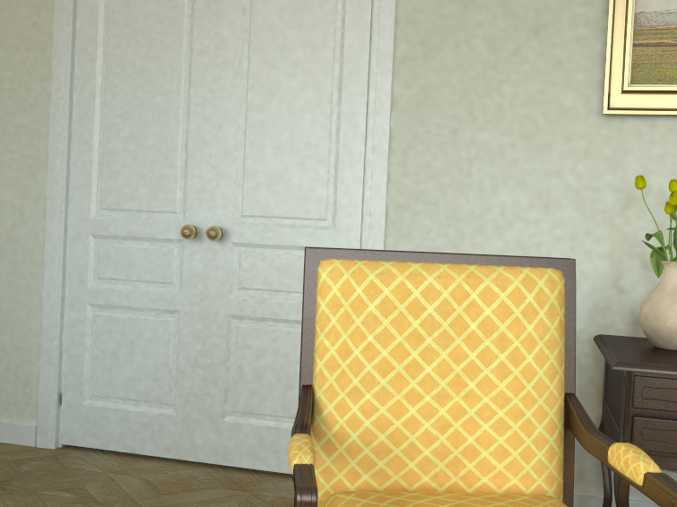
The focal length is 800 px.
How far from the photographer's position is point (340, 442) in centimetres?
184

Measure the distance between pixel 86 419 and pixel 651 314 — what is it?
253 cm

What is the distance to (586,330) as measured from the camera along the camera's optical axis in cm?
321

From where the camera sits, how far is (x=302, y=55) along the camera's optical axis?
11.3 ft

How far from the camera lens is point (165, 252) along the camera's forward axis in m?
3.63

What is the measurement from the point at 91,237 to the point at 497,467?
2461 millimetres

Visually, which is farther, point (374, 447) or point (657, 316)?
point (657, 316)

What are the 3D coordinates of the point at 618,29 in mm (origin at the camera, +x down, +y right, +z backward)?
(-879, 1094, -3112)

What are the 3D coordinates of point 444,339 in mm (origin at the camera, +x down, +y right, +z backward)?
(202, 247, -1871)

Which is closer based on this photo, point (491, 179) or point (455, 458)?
point (455, 458)

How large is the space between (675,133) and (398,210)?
1123mm

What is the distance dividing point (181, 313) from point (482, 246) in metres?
1.38

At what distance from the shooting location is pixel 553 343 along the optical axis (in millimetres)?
1904

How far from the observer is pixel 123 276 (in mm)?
3679

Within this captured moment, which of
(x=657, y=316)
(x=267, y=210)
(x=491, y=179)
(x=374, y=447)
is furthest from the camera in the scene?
(x=267, y=210)

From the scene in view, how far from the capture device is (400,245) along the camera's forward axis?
11.1ft

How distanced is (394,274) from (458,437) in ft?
1.32

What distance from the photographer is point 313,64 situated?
3.44 m

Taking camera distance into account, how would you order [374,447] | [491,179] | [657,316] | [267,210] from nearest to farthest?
[374,447], [657,316], [491,179], [267,210]

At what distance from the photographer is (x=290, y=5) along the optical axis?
136 inches

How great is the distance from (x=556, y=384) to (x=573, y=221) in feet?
4.75

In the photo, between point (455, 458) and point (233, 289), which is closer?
point (455, 458)

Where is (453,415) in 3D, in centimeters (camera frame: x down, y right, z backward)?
(37, 27, -186)
